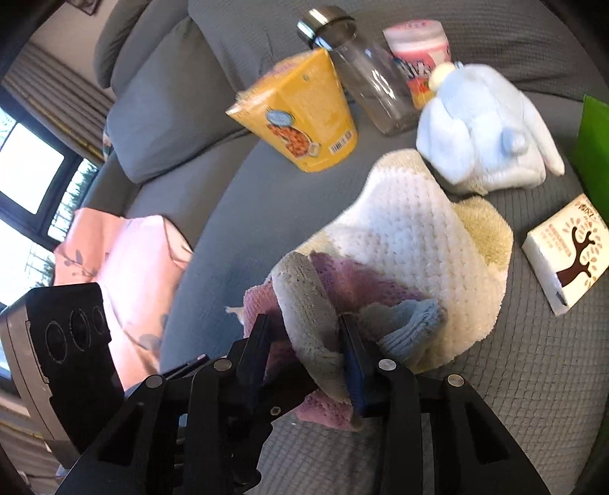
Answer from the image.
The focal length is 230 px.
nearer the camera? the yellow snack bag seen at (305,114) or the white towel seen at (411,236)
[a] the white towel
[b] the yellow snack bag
a

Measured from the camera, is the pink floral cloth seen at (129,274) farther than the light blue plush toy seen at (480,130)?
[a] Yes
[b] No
a

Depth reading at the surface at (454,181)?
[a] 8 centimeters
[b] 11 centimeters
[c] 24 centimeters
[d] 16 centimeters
b

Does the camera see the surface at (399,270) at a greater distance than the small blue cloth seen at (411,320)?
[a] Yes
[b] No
a

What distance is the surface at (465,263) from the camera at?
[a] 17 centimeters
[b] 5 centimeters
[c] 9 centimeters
c

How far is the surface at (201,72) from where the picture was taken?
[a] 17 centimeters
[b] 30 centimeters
b

